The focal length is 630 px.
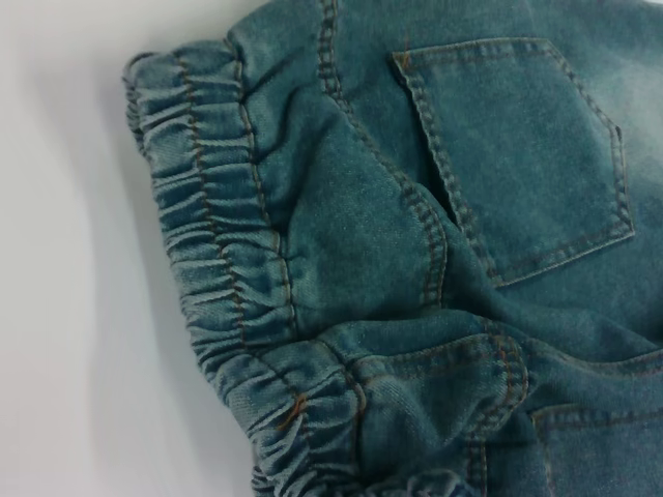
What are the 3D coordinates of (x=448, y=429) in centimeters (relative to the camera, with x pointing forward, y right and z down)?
(23.5, 4.6, 6.6)

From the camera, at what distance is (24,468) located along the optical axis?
190 mm

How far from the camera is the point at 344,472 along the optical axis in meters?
0.227

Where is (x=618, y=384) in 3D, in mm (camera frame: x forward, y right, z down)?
(276, 127, 58)

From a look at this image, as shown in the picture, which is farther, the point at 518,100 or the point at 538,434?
the point at 518,100

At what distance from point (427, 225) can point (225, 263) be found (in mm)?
82

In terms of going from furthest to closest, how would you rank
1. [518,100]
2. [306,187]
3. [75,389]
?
[518,100], [306,187], [75,389]

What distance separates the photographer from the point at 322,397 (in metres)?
0.224

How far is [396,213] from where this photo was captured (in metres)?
0.249

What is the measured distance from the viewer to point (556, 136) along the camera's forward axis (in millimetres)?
330

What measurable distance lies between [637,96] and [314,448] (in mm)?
285

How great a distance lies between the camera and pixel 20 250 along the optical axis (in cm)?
20.5

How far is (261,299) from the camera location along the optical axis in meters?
0.229

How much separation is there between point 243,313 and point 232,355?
0.015 metres

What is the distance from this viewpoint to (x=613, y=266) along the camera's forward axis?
31.8 cm

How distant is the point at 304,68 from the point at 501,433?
0.170 m

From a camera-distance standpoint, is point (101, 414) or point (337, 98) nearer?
point (101, 414)

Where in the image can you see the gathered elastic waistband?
(207,238)
